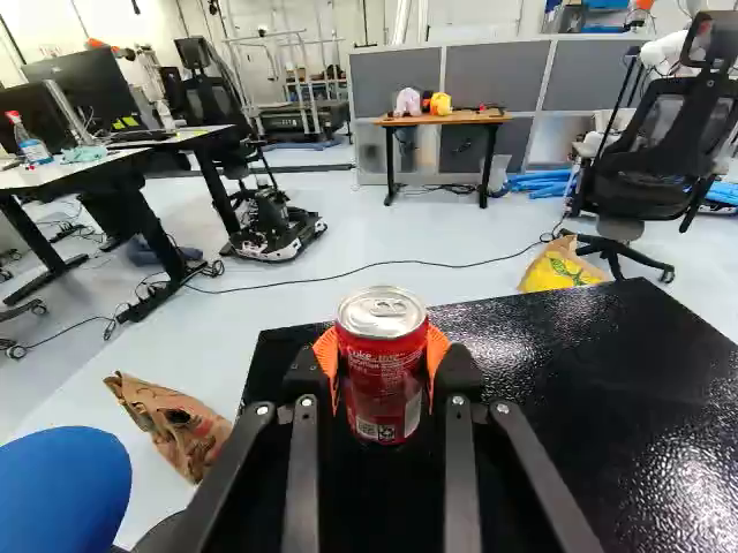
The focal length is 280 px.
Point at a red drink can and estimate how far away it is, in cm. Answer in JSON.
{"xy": [384, 375], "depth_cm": 16.5}
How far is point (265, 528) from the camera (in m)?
0.171
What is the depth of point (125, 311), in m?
1.501
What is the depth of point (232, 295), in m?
1.665
